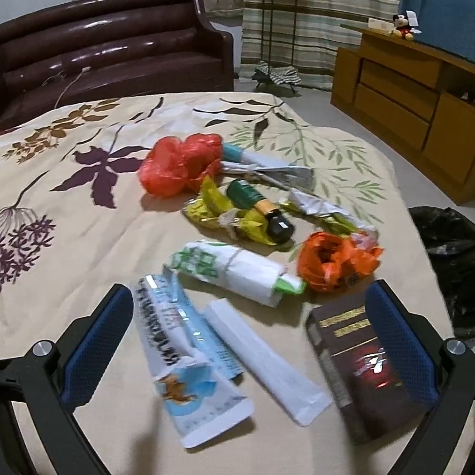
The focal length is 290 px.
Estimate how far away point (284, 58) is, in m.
2.22
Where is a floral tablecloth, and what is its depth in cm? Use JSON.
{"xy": [10, 183], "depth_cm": 27.8}
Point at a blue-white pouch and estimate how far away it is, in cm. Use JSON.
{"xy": [188, 361], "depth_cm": 13.2}
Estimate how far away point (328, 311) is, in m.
0.15
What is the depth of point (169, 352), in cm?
13.8
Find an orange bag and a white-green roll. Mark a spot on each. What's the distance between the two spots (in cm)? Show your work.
Orange bag: pixel (333, 260), depth ≈ 18.4 cm
White-green roll: pixel (240, 272), depth ≈ 17.5 cm
Offset across the image ≈ 6.2 cm
Depth offset = 18.4 − 17.5 = 0.9 cm
Distance = √(offset across the image² + depth offset²) = √(6.2² + 0.9²) = 6.3 cm
